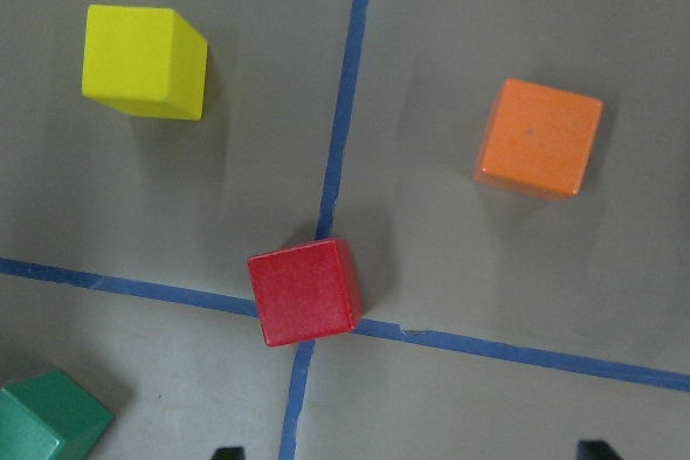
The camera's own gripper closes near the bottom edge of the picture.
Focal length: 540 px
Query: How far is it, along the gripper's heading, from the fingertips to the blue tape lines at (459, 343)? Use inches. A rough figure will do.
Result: 6in.
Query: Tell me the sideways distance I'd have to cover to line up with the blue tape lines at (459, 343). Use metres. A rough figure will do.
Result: 0.04m right.
